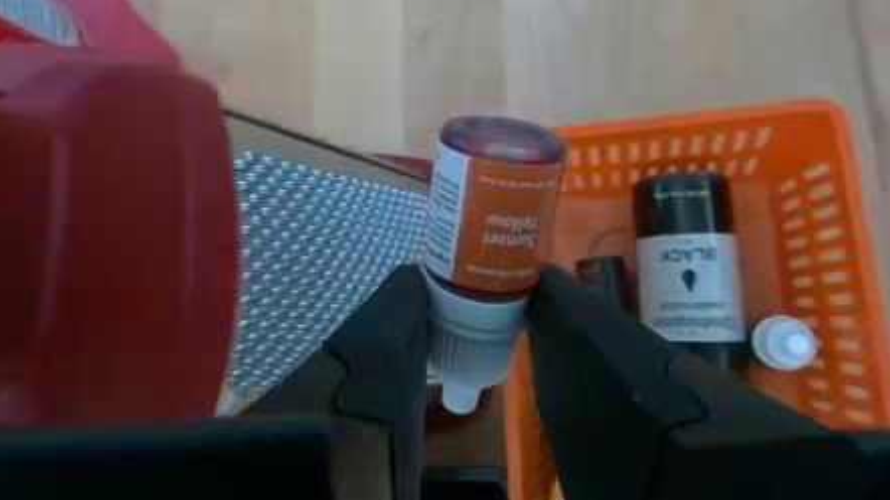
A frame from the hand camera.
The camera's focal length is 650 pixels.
**How far do the fingertips need to slide left or right to match up with the black cap at pixel (681, 198), in centimeters? Use signs: + is right.**
+8.2

**Report the distance the orange basket at pixel (780, 146) lies ahead of the fingertips along the gripper's heading. [centimeters]**
11.8

**left or right of the gripper, the orange basket at pixel (780, 146)?**
right

**How would the gripper need to translate, in its own coordinates, for its tips to touch the small bottle at pixel (498, 168), in centimeters? Positive means right and down and forward.**
[+0.1, -2.6, -1.4]

**How far must the end effector move forward until its tips are level with the black cap at pixel (681, 198), in centimeters?**
11.5

